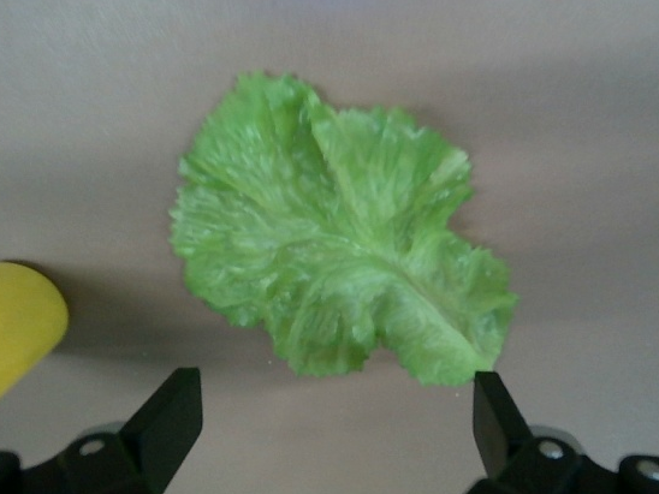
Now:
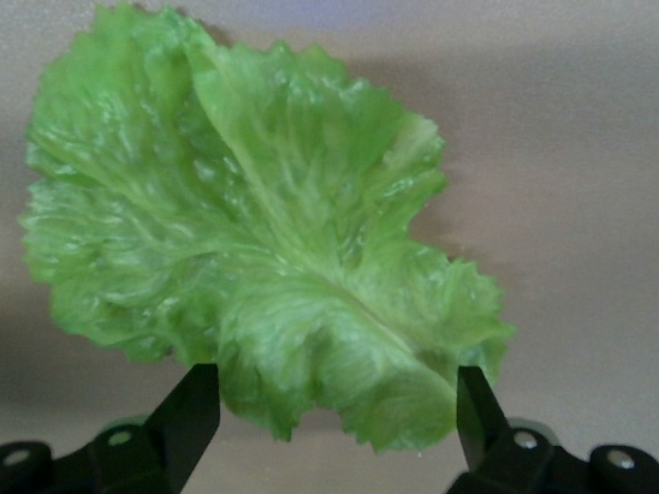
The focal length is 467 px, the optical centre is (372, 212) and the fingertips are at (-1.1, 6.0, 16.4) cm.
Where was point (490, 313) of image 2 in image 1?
[500, 285]
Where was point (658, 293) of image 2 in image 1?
[627, 262]
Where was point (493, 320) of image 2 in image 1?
[503, 291]
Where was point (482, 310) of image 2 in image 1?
[495, 284]
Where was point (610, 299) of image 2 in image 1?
[592, 268]
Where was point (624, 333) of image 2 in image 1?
[603, 293]
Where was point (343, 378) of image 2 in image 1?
[399, 328]
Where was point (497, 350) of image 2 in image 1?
[505, 316]
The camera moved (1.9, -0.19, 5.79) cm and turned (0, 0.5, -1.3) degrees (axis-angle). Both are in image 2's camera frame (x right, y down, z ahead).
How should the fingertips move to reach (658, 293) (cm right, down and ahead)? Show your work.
In image 1: (627, 262)
Lens distortion: small
Corrected for the turn = (627, 262) rotated by (0, -0.5, 1.3) degrees = (621, 267)
Disparity in x = 621 - 658 = -37 px
Pixels from centre = 621 - 372 = 249 px
Depth = (focal length · move right - pixels from centre · move ahead) / disparity = (467 · 1.9 - 249 · 5.79) / (-37) = (887.3 - 1441.71) / (-37) = -554.41 / (-37) = 15.0 cm
Right of the camera = (x - centre x) · depth / focal length = (658 - 372) · 15.0 / 467 = 9.2 cm
Down from the camera = (y - centre y) · depth / focal length = (293 - 212) · 15.0 / 467 = 2.6 cm
Offset = (right, down, depth) - fingertips = (9.2, 2.6, 15.0) - (-1.1, 6.0, 16.4) = (10.3, -3.4, -1.4) cm
Between the fingers? no
